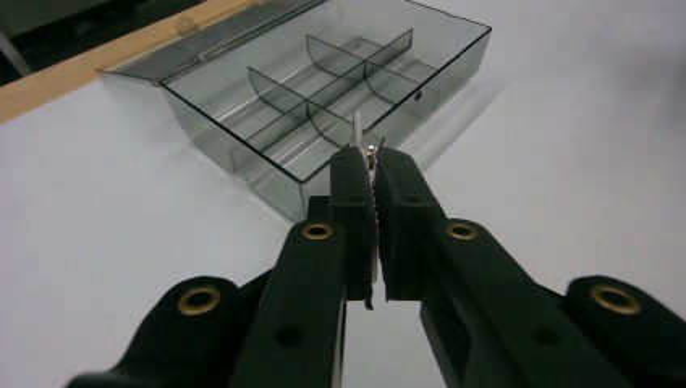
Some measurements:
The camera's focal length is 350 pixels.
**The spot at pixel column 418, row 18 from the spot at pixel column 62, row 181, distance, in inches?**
10.7 in.

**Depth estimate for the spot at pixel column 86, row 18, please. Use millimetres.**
1694 mm.

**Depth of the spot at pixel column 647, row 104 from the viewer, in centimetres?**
24.9 cm.

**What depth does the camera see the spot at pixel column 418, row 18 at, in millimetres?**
264 mm.

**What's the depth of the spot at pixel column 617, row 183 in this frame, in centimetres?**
20.6 cm.

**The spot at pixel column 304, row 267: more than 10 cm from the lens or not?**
No.

